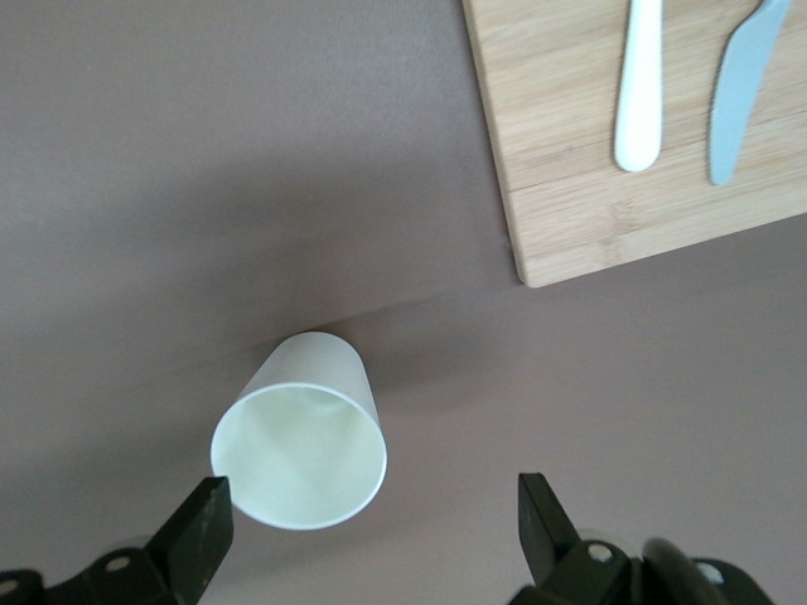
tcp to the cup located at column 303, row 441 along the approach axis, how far around 101 mm
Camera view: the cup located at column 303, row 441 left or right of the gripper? left
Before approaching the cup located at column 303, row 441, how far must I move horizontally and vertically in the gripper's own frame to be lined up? 45 mm to the left, 27 mm down
